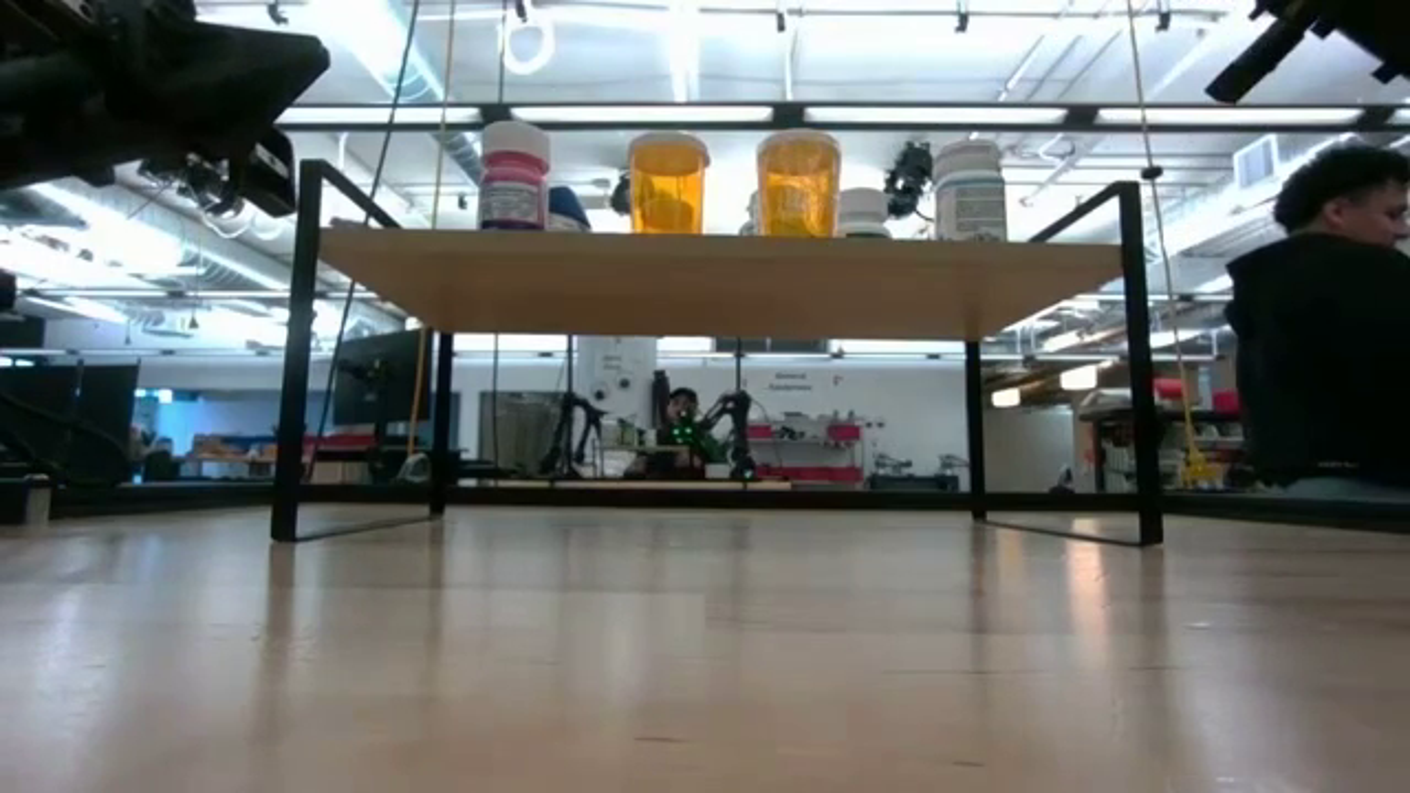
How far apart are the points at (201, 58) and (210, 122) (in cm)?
3.7
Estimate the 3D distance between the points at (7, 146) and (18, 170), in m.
0.016
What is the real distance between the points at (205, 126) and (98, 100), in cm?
4.5
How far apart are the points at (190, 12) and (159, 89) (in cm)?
11.0
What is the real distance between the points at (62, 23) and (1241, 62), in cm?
63.2
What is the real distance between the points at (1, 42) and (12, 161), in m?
0.071
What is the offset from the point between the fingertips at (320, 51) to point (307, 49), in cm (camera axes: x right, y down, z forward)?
-0.3, 0.3, -0.8
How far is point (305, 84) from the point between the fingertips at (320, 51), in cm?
1.9
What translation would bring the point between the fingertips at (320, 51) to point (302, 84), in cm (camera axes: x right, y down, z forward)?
-1.1, 1.5, 0.4
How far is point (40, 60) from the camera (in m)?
0.305
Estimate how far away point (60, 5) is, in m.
0.312
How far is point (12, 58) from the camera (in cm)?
35.4
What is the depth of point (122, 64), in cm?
34.1
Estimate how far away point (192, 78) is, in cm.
34.5
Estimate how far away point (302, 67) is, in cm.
36.5
